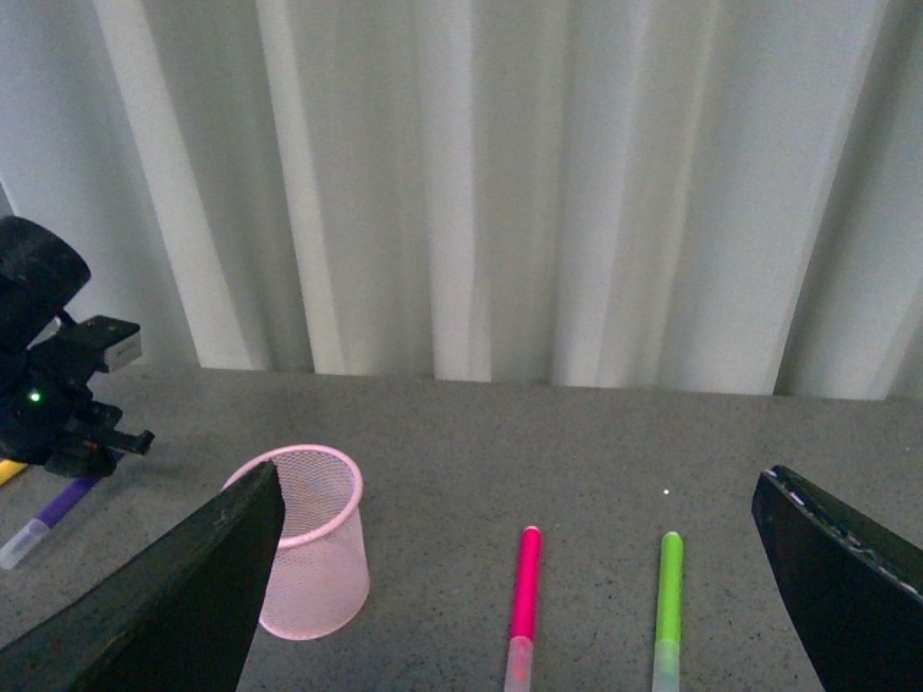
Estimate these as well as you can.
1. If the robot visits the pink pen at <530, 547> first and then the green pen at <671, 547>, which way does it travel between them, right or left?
right
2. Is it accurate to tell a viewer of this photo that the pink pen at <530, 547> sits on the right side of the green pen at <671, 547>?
no
